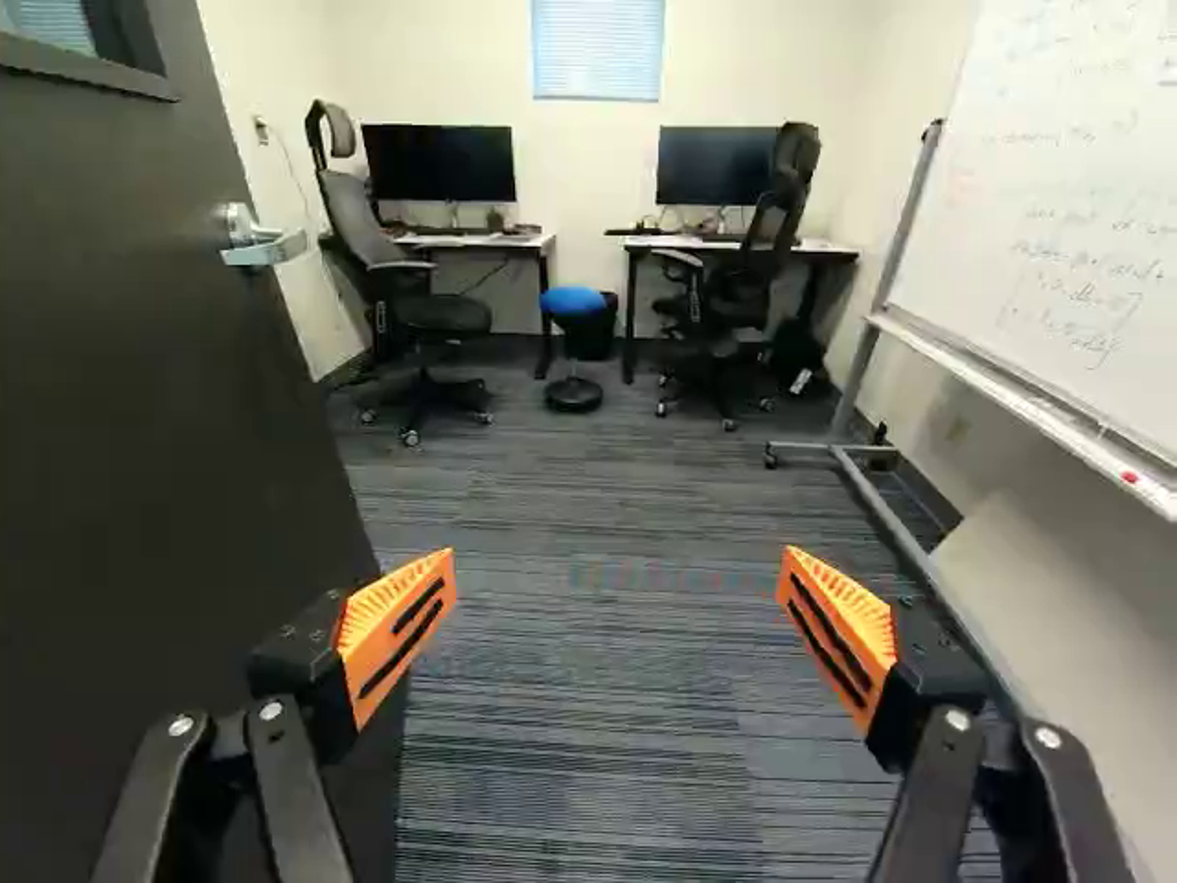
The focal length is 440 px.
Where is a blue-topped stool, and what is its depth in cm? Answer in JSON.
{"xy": [582, 311], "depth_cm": 206.1}
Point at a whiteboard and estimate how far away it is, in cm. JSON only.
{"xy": [1039, 258], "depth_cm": 94.5}
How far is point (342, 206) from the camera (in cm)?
178.0
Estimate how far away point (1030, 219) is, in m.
0.97
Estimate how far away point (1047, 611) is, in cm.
101.7
